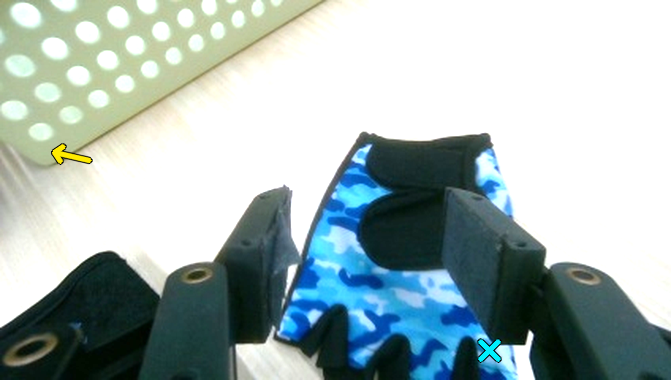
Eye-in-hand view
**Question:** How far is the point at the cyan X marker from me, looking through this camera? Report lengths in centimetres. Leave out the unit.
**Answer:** 12.7

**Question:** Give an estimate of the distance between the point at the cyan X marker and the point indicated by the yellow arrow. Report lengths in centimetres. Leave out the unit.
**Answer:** 22.3

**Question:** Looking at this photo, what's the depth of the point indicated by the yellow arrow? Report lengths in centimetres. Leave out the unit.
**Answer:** 17.7

